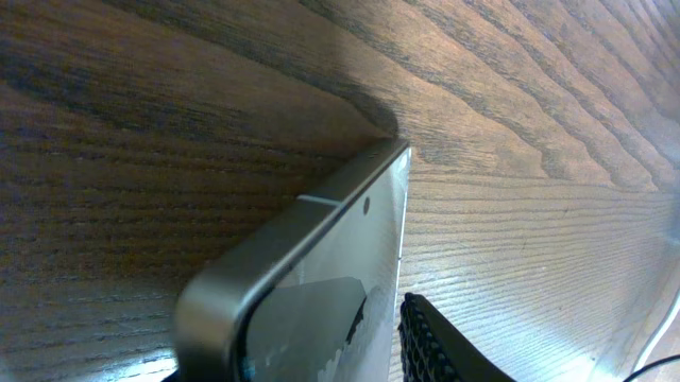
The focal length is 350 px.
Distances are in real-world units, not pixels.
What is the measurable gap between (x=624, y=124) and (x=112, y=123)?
247 mm

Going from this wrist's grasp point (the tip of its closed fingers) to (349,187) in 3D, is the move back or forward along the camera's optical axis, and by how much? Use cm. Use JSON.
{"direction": "back", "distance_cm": 2.4}

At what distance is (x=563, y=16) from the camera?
13.0 centimetres

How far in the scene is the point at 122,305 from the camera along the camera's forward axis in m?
0.075

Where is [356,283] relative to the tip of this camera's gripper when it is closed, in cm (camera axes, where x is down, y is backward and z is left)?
(-1.4, 2.3, -0.4)

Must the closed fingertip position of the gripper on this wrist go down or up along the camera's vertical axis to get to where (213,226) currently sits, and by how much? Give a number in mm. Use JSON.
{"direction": "up", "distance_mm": 26}

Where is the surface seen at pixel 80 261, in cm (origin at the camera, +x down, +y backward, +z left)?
(1.4, -6.7, 5.2)

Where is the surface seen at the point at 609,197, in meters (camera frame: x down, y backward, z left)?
(0.004, -0.224, -0.174)

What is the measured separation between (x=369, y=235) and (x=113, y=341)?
62 millimetres

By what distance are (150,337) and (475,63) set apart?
0.121 metres

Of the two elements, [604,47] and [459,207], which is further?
[604,47]

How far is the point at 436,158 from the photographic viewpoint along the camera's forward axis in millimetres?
116

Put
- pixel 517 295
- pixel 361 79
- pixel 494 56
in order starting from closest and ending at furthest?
pixel 361 79 < pixel 494 56 < pixel 517 295

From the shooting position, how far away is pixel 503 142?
13.5cm

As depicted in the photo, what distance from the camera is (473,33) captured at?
106 mm

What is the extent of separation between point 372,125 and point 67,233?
0.073 metres

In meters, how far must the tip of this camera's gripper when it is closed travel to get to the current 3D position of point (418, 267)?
0.046

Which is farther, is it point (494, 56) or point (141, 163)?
point (494, 56)

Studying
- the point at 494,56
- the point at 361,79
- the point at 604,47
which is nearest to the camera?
the point at 361,79

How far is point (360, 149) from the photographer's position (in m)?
0.097

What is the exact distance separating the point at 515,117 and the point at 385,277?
87 mm

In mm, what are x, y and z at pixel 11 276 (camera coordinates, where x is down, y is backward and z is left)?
(15, -62, 60)

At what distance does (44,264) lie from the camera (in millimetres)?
64

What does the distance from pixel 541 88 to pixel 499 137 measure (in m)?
0.029

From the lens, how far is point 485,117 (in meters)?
0.123

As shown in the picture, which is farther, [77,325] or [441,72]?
[441,72]

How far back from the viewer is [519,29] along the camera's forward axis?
0.118m
